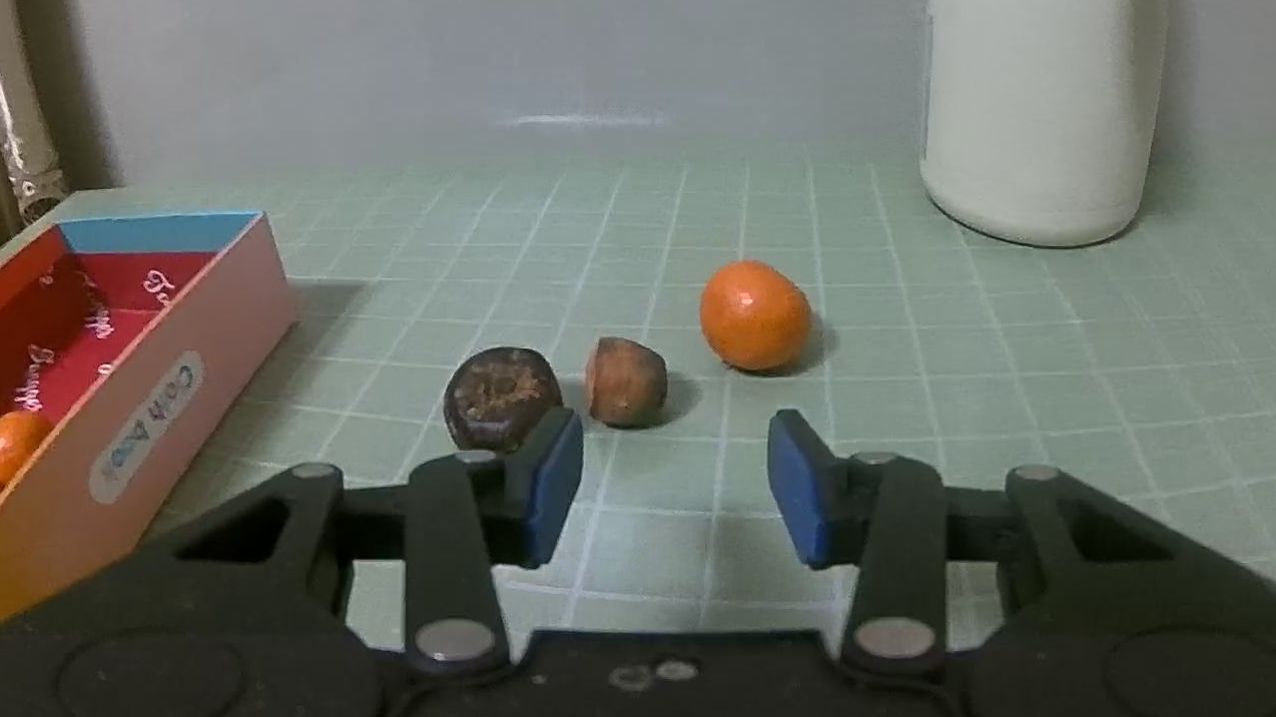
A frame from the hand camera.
Input: To centre the box located at (125, 385) in view, should the wrist camera pan left or right? Return JSON.
Output: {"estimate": "left"}
Input: If this photo were flipped top to bottom, which half would the part of the box located at (125, 385) appear in, right or left? Return JSON.
Output: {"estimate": "left"}
